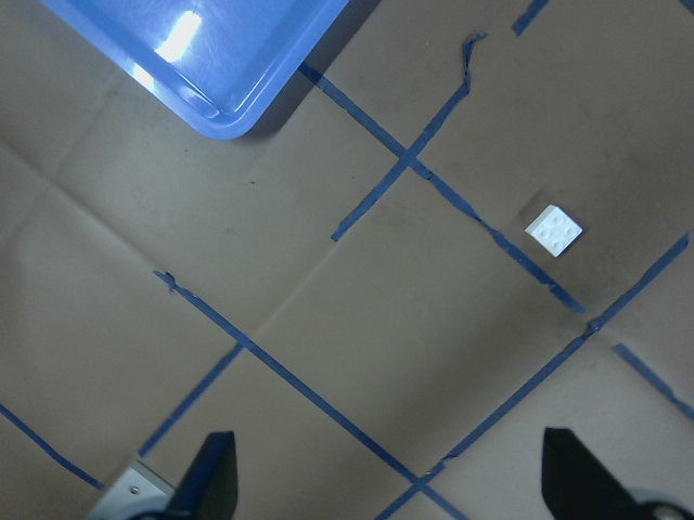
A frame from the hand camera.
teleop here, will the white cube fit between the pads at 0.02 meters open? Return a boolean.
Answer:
False
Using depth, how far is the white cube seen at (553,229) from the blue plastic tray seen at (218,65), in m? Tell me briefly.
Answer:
About 0.331 meters, straight-line.
